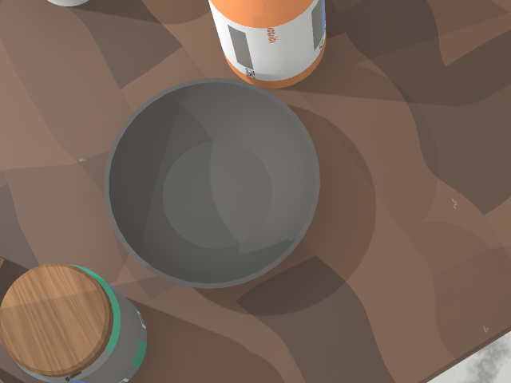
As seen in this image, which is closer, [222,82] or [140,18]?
[222,82]

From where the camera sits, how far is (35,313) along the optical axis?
623mm

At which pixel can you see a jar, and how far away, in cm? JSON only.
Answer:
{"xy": [71, 326], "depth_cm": 61.9}

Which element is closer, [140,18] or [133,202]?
[133,202]

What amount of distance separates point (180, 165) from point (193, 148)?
14 mm

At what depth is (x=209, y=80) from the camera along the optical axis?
2.375ft

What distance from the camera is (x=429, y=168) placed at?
2.431 feet

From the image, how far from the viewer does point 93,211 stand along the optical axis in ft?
2.463

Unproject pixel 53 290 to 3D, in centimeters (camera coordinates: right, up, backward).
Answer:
(-10.6, -5.2, -62.5)

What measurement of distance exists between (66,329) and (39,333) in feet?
0.047

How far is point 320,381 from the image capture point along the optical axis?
715 millimetres

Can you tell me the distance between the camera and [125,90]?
768mm

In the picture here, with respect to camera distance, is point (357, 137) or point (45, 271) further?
point (357, 137)

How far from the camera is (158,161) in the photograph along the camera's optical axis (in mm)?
745

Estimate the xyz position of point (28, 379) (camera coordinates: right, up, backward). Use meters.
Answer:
(-0.139, -0.115, -0.729)

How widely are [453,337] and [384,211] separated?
0.288ft

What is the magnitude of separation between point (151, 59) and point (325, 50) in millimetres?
113

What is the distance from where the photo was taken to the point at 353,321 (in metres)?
0.722
